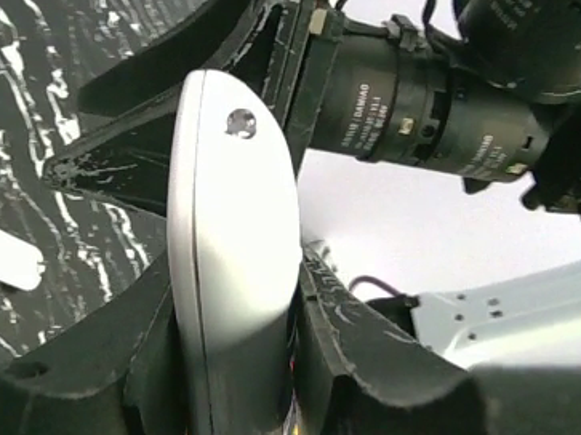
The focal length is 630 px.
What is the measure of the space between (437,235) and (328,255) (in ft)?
0.500

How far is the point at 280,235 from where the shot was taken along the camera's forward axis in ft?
0.316

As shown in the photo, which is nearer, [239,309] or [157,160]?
[239,309]

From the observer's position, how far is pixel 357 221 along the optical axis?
87.8cm

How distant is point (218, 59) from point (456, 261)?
0.703 metres

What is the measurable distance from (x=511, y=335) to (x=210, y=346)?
0.461m

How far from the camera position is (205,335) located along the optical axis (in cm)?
9.6

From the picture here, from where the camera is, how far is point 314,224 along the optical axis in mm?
892

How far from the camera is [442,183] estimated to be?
2.750 feet

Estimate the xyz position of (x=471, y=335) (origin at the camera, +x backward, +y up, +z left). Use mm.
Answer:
(-525, -95, -146)

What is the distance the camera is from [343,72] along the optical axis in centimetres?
24.5

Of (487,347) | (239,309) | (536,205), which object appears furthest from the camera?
(487,347)

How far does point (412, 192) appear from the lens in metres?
0.851

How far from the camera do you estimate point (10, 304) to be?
328 mm

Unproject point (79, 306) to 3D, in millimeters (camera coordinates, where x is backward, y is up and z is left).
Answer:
(-379, -54, 130)

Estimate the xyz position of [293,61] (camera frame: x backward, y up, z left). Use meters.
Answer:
(-0.207, 0.052, -0.001)

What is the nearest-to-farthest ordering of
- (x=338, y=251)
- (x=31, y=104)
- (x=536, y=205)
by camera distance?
(x=536, y=205)
(x=31, y=104)
(x=338, y=251)

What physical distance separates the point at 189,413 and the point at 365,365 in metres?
0.037

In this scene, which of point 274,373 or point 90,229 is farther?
point 90,229

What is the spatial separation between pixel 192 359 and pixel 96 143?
0.153m

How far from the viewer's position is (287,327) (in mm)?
106

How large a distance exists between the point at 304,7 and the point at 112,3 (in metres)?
0.390

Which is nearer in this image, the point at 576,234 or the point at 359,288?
the point at 576,234
